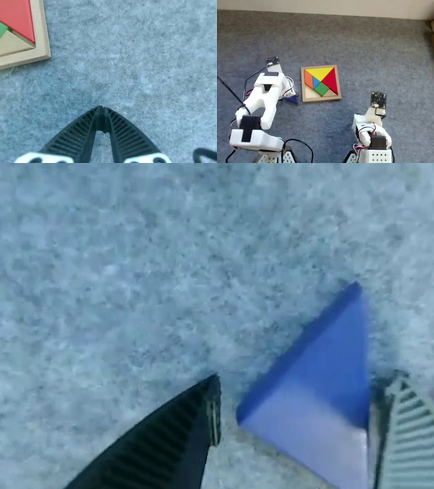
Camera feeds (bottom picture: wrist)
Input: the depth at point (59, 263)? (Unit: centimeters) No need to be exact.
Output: 11
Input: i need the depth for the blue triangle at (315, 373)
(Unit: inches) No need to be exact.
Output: 4
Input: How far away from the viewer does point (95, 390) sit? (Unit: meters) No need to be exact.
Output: 0.12
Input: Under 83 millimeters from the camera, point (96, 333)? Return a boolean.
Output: false
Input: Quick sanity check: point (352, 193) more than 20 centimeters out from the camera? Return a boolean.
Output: false
